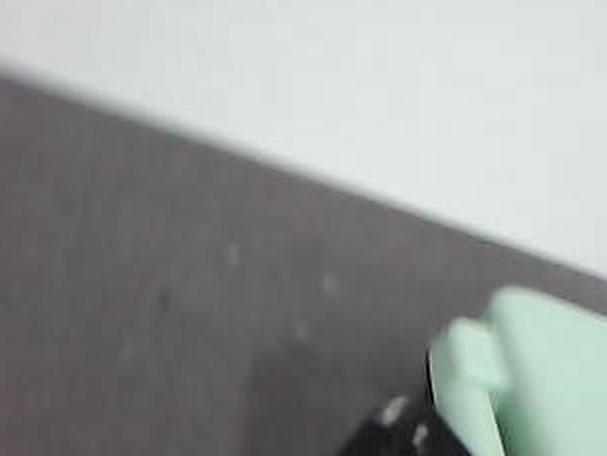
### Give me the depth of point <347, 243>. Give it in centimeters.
63.0 cm.

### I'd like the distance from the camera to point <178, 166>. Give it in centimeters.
64.8 cm.

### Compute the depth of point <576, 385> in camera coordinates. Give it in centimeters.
35.5 cm.

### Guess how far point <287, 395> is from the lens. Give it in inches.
17.3 in.

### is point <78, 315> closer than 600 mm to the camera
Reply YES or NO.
YES.

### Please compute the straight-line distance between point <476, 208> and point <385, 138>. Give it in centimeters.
10.2 cm.

